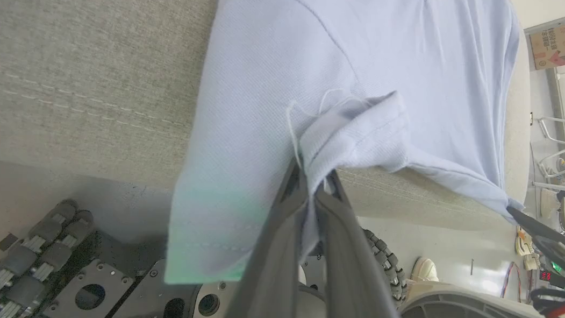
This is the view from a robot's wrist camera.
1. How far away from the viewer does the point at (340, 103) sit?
15.2 cm
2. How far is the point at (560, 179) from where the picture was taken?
208.0 cm
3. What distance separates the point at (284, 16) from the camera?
12.9 cm
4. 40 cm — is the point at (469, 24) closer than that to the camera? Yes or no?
yes
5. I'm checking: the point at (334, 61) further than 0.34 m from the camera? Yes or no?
no
